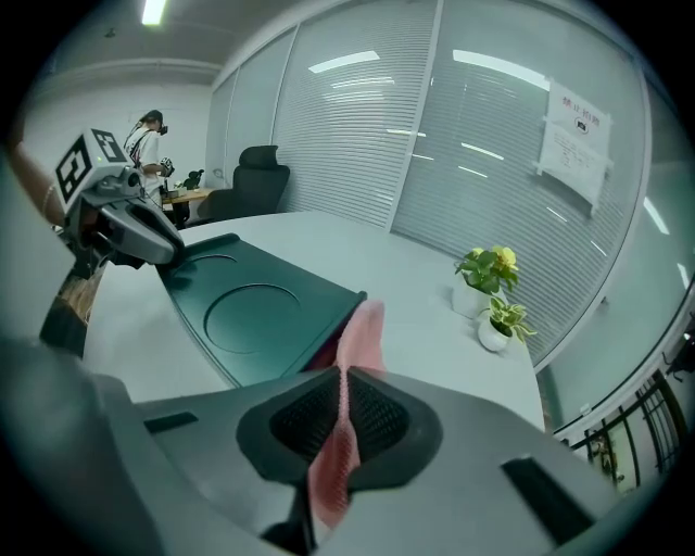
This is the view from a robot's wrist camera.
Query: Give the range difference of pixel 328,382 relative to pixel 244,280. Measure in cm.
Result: Close to -6.4 centimetres.
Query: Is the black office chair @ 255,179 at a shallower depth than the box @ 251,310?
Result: No.
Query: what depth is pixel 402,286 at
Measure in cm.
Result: About 34.7 centimetres.
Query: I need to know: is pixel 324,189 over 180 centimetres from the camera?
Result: No.
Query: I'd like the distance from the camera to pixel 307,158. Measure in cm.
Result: Maybe 85.8 centimetres.
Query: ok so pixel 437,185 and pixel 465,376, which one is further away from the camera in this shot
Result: That would be pixel 437,185.
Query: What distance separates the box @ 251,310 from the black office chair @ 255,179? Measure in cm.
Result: Looks like 123.7 centimetres.
